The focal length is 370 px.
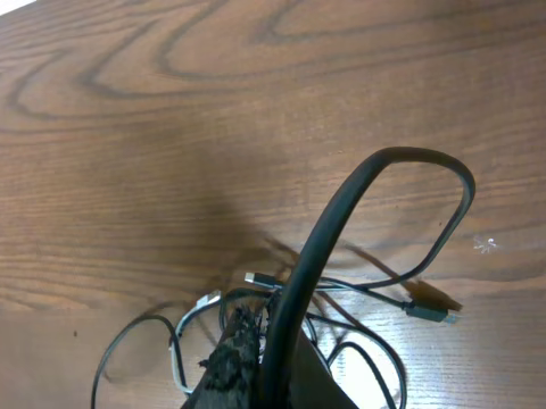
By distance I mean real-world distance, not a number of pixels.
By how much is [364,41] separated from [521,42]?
0.110m

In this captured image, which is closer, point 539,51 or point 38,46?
point 539,51

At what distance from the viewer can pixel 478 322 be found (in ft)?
0.979

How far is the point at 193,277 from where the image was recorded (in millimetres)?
364

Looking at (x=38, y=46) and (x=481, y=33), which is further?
(x=38, y=46)

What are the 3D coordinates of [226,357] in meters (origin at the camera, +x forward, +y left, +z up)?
(0.067, 0.008, -0.028)

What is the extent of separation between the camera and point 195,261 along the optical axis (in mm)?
362

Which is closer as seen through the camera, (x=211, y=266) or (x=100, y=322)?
(x=211, y=266)

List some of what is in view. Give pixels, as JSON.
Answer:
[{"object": "black cable", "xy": [421, 155]}]

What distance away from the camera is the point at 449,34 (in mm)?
288

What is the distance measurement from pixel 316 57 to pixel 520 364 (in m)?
0.292

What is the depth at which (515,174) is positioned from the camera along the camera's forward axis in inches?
11.16

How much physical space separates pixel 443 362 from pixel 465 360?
1.7cm

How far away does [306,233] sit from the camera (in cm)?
33.0

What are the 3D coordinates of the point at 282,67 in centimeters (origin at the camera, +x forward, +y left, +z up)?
(32.4, -0.8, 12.0)

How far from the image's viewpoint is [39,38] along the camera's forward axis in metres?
0.393

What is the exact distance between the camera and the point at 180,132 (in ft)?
1.166

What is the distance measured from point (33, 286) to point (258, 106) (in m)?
0.345
